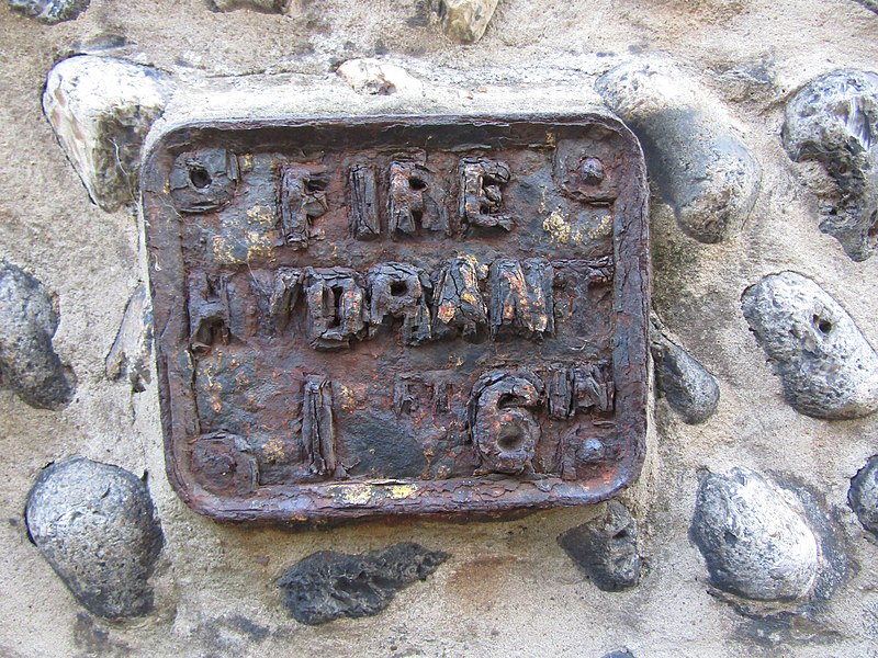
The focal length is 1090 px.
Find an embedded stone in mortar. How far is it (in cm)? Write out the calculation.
Pixel: (685, 147)
Opposite edges: (626, 64), (742, 228)
Span in the image = √((742 - 626)² + (228 - 64)²) = 201 px
Real span ≈ 9.0 cm
Distance = focal length · real span / span in the image = 1090 · 9.0 / 201 = 48.8 cm
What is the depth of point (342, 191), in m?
0.46
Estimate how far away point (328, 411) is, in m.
0.46
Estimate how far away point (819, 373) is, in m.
0.49
